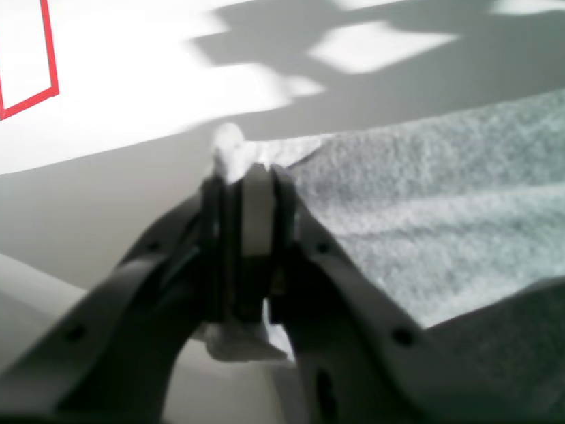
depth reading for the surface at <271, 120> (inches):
9.6
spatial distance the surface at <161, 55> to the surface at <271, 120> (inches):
4.4
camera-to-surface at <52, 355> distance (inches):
2.1
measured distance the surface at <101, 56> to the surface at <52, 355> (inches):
12.4
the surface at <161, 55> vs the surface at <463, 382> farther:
surface at <161, 55>
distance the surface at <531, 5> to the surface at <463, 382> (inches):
8.4
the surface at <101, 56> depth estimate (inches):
11.9
